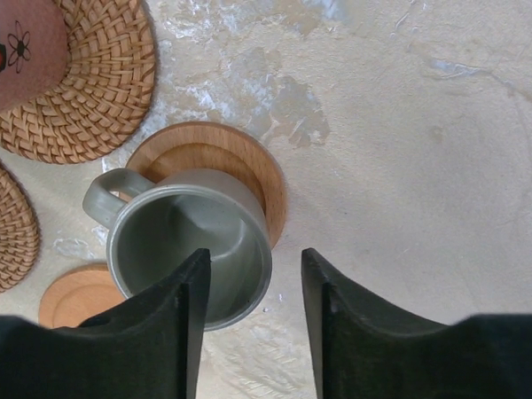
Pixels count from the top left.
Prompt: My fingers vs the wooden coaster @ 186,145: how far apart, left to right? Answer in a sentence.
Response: The left-right offset of the wooden coaster @ 186,145 with respect to the end effector is 3.5cm to the left.

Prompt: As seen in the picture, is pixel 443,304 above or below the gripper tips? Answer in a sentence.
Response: In the picture, pixel 443,304 is below the gripper tips.

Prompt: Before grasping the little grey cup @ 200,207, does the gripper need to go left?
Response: yes

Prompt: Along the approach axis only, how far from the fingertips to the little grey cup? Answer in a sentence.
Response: To be level with the little grey cup, the gripper must still advance 3.7cm.

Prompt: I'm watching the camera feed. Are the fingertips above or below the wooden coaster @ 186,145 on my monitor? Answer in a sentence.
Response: In the image, the fingertips are below the wooden coaster @ 186,145.

